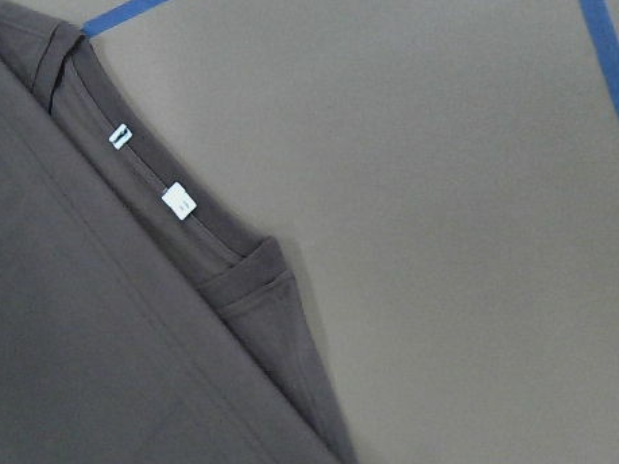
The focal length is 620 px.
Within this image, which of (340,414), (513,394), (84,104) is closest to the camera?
(513,394)

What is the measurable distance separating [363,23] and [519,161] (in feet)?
0.335

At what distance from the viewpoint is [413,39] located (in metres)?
0.307

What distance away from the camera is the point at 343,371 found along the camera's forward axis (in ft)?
1.051

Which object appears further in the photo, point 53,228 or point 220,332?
point 53,228

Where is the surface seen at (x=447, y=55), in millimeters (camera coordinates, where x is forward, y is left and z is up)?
(303, -66, 85)

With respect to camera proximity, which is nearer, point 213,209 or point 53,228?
point 213,209

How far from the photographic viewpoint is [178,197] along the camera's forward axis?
1.122 feet

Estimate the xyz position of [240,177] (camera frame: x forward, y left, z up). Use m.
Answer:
(0.334, 0.037, 0.029)

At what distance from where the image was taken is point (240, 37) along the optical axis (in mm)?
332

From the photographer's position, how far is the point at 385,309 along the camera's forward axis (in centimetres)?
31.4

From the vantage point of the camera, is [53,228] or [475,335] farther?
[53,228]

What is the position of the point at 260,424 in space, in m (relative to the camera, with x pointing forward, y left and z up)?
(0.330, 0.026, -0.102)

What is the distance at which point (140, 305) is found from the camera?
34.7 centimetres

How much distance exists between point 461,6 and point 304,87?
8.5cm

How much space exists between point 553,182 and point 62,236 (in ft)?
0.882

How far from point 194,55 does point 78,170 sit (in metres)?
0.096

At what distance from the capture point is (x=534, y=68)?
0.957ft

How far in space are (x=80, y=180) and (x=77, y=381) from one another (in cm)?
11.8

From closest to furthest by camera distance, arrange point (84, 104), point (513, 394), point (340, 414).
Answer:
point (513, 394) → point (340, 414) → point (84, 104)

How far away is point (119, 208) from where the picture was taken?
35.0cm

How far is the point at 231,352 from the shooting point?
33.5 centimetres

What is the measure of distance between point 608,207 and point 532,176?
0.035 meters
